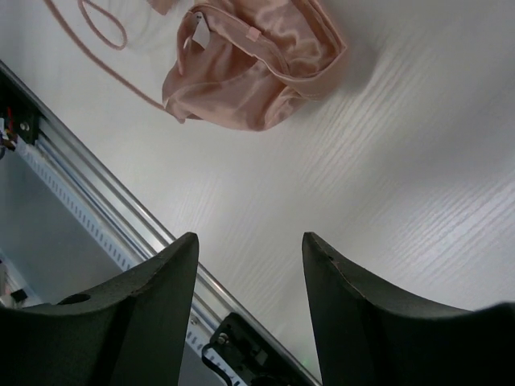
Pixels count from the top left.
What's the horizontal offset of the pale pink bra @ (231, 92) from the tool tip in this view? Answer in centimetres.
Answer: About 1.5 centimetres to the left.
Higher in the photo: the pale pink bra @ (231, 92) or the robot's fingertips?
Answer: The pale pink bra @ (231, 92) is higher in the photo.
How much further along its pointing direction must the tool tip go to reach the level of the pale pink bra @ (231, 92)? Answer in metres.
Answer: 0.122 metres ahead.
